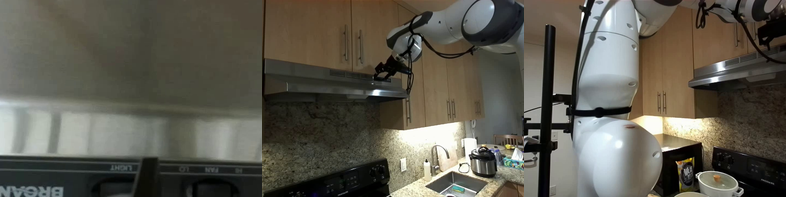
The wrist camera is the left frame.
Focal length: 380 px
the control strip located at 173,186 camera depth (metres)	0.19
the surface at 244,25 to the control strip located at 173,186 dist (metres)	0.09
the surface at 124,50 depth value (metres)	0.17
